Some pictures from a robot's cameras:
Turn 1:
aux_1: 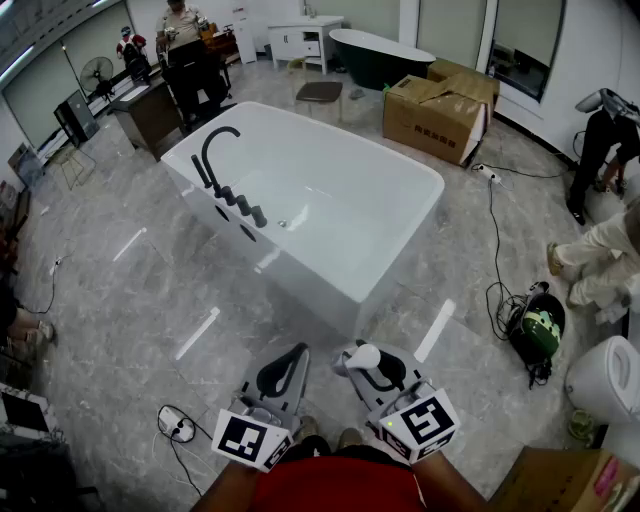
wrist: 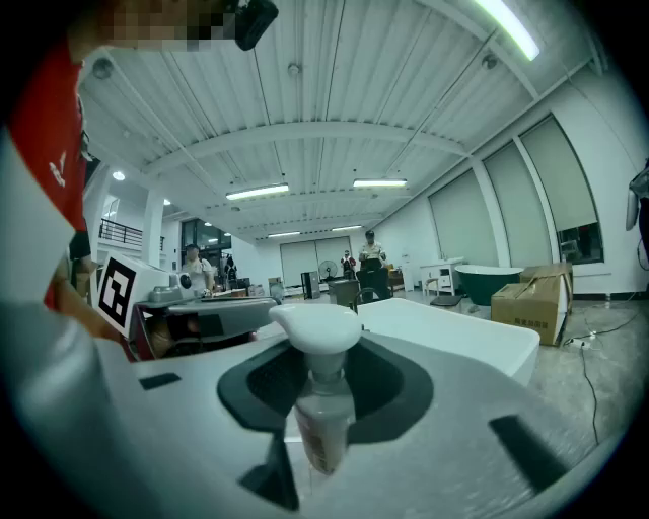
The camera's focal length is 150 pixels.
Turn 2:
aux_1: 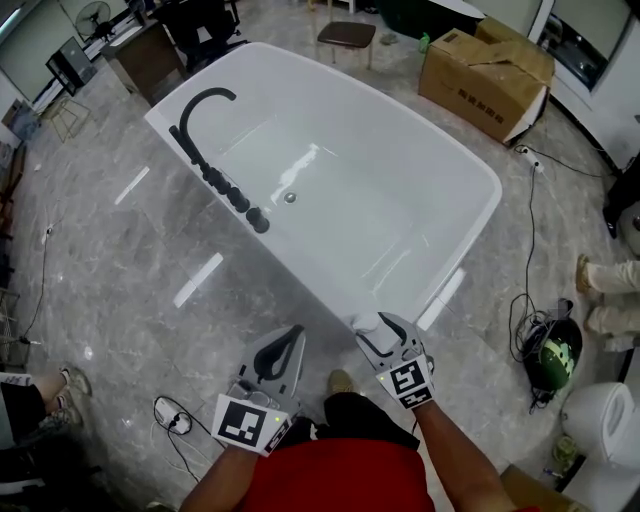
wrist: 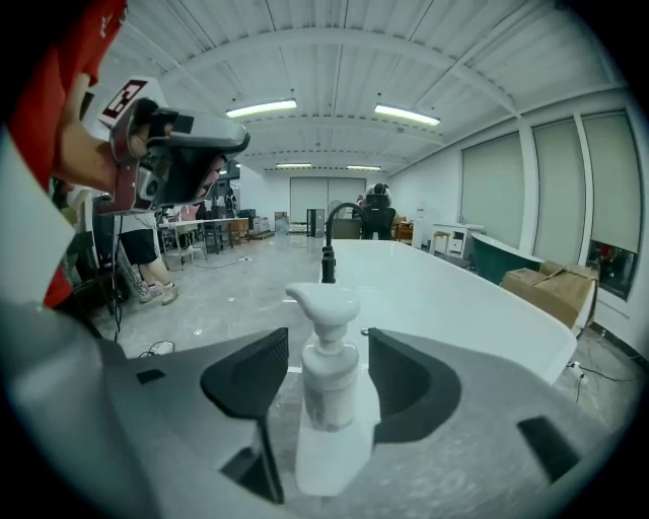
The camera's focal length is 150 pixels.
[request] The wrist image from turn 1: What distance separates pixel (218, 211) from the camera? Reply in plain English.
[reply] I'd say 3.37 m.
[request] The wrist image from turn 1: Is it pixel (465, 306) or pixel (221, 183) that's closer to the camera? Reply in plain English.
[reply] Pixel (465, 306) is closer to the camera.
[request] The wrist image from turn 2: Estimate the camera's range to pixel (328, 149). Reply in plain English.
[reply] It's roughly 4.07 m from the lens.
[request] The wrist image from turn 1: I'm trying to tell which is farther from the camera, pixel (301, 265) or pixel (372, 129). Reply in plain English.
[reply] Looks like pixel (301, 265).
